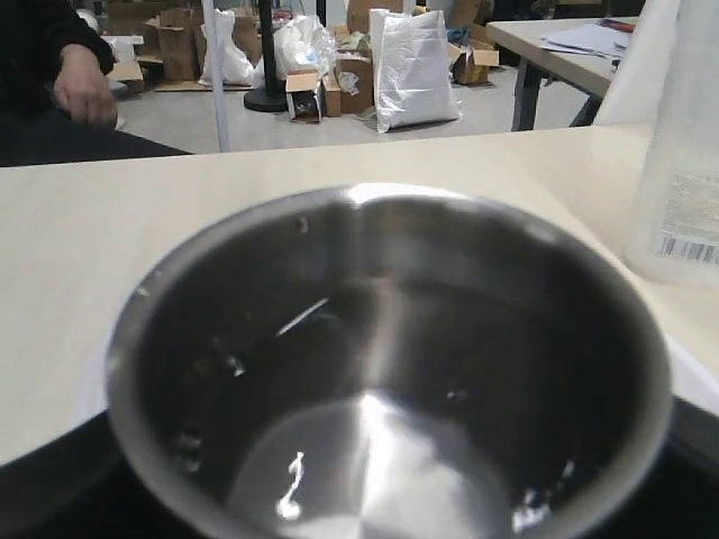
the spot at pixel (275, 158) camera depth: 47.3 cm
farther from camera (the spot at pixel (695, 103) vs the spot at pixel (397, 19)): the spot at pixel (397, 19)
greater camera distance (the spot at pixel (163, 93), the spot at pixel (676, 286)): the spot at pixel (163, 93)
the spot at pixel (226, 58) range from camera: 295.2 cm
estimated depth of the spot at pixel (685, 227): 29.8 cm
